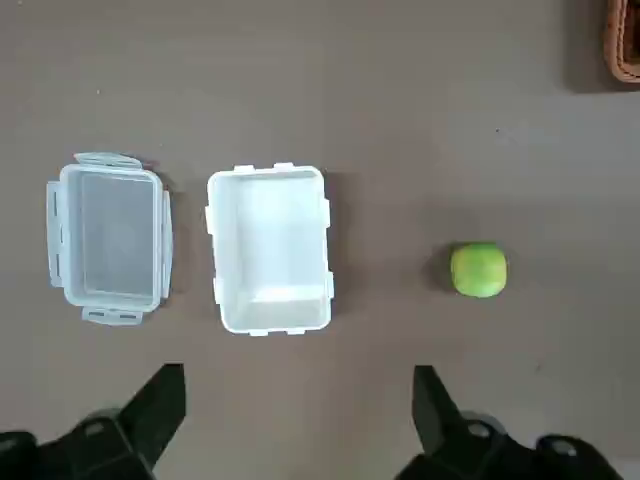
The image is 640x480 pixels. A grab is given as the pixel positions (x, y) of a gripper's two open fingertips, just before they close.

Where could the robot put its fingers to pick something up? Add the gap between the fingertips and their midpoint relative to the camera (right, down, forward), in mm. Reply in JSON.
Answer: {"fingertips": [[308, 252], [342, 251]], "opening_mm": 48, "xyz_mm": [5, 9, 544]}

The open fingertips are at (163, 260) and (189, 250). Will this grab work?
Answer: No

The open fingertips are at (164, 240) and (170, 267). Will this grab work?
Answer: No

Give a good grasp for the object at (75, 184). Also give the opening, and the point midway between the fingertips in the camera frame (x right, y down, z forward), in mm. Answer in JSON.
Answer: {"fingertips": [[53, 230], [85, 235]], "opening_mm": 52, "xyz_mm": [-401, -21, 612]}

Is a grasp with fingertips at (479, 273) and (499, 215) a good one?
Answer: No

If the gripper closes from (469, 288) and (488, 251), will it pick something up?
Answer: No

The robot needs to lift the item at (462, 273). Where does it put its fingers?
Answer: [[466, 297], [491, 241]]

